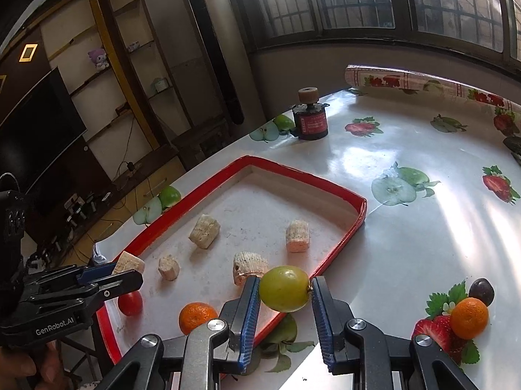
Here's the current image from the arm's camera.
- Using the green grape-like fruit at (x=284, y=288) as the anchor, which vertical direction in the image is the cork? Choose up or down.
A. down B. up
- B
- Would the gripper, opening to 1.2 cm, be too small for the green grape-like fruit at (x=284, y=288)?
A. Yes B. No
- A
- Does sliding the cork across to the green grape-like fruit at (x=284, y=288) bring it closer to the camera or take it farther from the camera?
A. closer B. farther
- A
